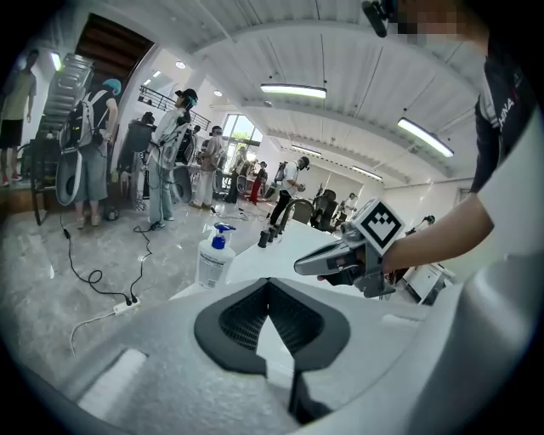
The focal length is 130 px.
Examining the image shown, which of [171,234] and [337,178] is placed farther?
[337,178]

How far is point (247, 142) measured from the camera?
16.031ft

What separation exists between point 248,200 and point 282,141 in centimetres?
267.0

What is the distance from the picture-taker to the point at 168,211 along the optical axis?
1.540 meters

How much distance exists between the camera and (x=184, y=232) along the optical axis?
4.925 feet

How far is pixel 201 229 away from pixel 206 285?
162.2cm

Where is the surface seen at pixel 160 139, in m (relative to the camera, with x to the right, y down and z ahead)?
(-1.064, -0.757, 0.937)

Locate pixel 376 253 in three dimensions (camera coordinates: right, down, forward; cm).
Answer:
(15.4, 5.3, 14.7)

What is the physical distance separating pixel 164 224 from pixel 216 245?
1655mm

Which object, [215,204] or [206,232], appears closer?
[206,232]

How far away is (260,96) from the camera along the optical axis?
8.383 feet

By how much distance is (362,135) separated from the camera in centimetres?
256.8

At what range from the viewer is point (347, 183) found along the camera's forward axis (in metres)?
4.460

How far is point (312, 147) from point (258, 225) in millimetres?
3632

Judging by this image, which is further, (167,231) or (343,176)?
(343,176)

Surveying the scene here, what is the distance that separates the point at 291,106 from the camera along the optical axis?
98.74 inches

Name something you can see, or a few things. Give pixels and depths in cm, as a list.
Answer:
- bottle [212,260]: 28.0 cm

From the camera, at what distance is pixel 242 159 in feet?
10.935
